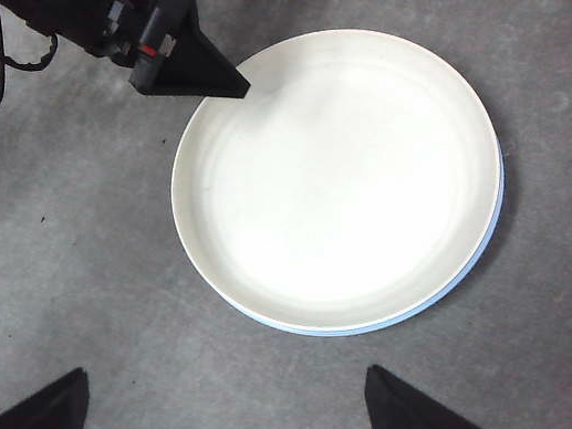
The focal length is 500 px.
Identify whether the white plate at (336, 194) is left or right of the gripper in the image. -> Right
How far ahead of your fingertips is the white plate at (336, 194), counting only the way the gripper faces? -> 22.9 centimetres
